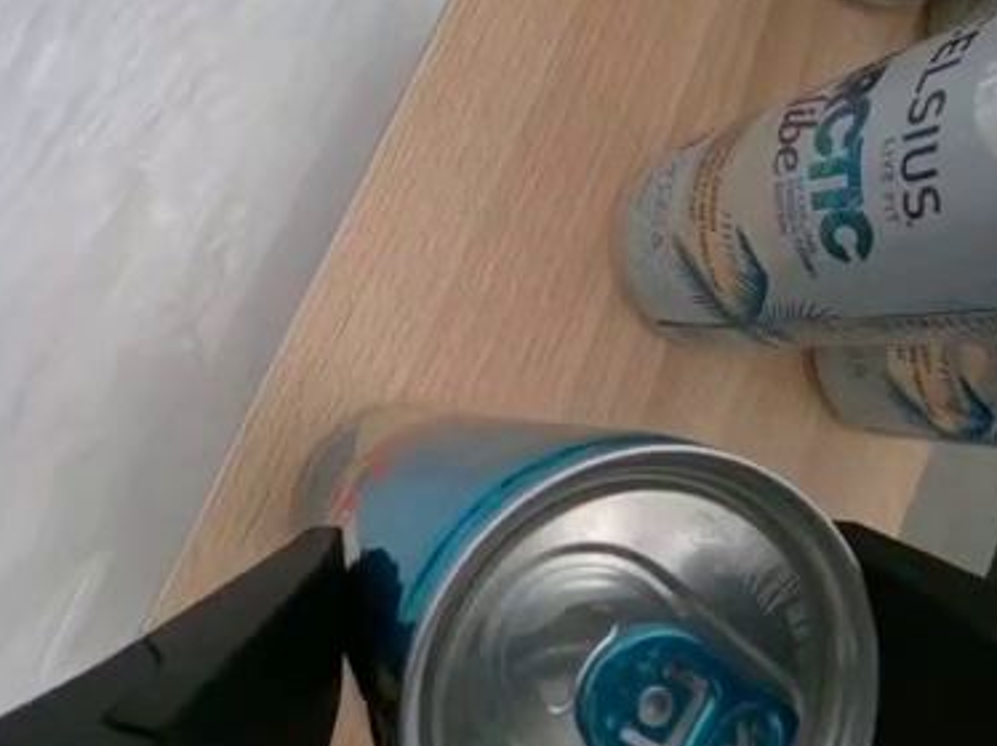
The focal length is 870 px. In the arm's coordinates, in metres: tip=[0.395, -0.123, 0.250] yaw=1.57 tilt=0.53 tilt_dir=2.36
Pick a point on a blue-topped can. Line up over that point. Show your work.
Blue-topped can: at (622, 688)
Going straight down, the gripper lands at: (577, 577)
Error right in the image ≈ -0.007 m (measured parallel to the ground, though from here the point appears right of the landing spot)
Error up in the image ≈ -0.007 m
Image right, in the arm's axes = (cos(yaw), sin(yaw)) = (cos(1.57), sin(1.57)) = (0.001, 1.000)
Image up, in the arm's axes = (-sin(yaw), cos(yaw)) = (-1.000, 0.001)
Move = error right × image right + error up × image up = -0.007 × (0.001, 1.000) + (-0.007) × (-1.000, 0.001) = (0.007, -0.007) m
Target = tip + move = (0.395, -0.123) + (0.007, -0.007) = (0.402, -0.130) m
Distance to move = √(0.007² + (-0.007)²) = 0.010 m
Lined up already (within 0.02 m)? 0.010 < 0.02, so yes
